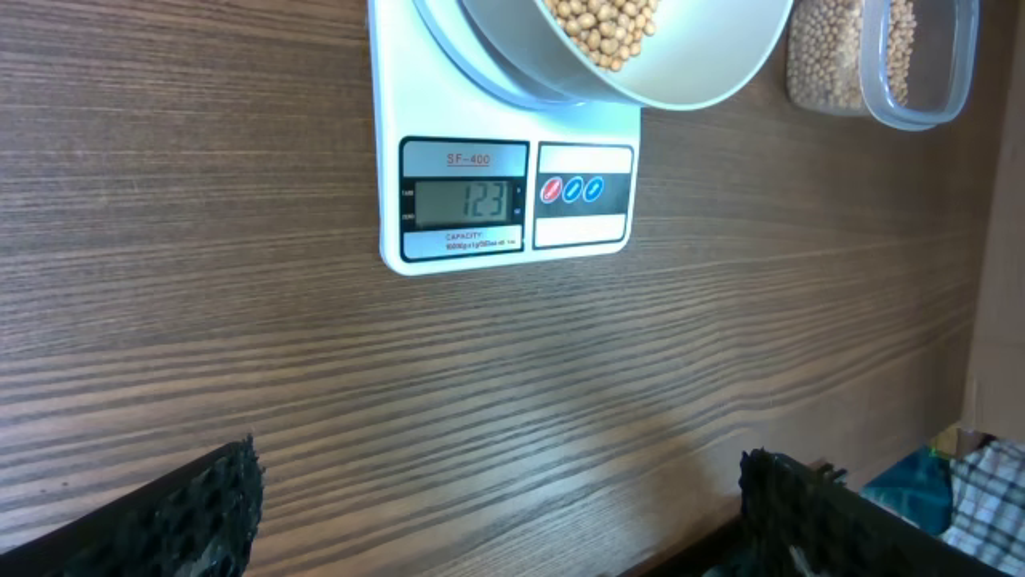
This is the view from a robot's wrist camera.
[request] Which half of the photo could be discarded by mistake without losing the part of the bowl at pixel <710, 47>, right or left?
[reply] left
[request] If the hand sits mid-frame, which side of it, right or left, has more room to spare because of the bowl at pixel <710, 47>?
[reply] left
